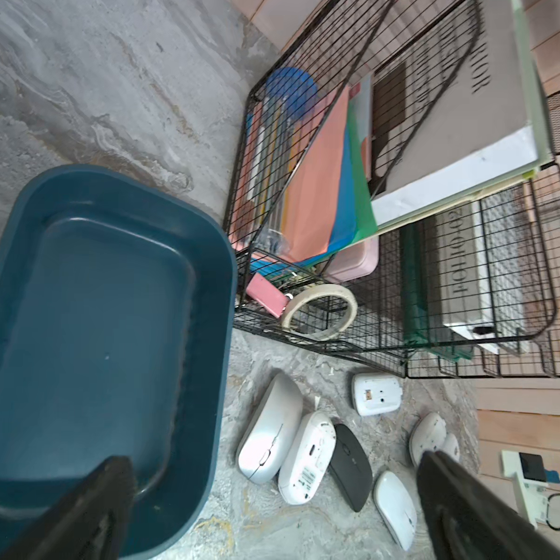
How much left-right adjustment before the fingers are lined up with the grey mouse, in centimetres? Answer: Roughly 0.9 cm to the left.
How far do I shift left or right to line up with the tape roll, in centimetres? Answer: Roughly 5.7 cm to the right for the tape roll.
Approach-axis distance from fingertips to the grey mouse, please. Use centimetres. Answer: About 15.9 cm along the axis.
By how much should the gripper move forward to bring its tips level with the tape roll, in centimetres? Answer: Close to 23.8 cm.
